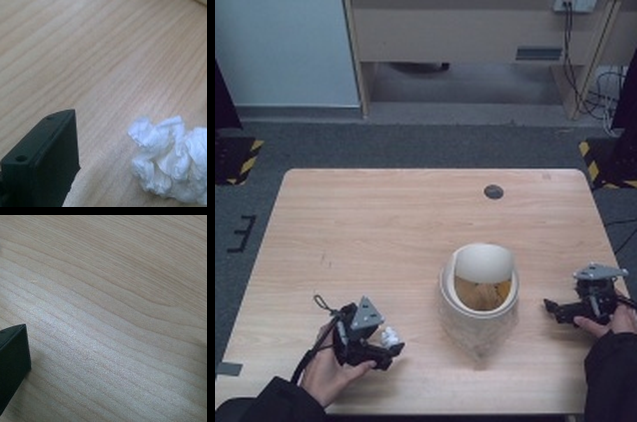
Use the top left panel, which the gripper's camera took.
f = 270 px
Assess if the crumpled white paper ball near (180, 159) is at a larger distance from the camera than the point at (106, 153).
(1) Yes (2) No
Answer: (2) No
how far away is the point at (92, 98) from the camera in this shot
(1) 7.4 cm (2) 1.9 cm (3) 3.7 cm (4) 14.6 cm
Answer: (4) 14.6 cm
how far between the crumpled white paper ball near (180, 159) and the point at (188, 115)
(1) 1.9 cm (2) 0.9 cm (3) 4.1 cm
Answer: (3) 4.1 cm
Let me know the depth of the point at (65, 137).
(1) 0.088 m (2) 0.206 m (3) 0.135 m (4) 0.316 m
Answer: (1) 0.088 m
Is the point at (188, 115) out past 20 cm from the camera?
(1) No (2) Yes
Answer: (1) No
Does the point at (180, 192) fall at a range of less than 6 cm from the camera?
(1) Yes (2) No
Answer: (2) No
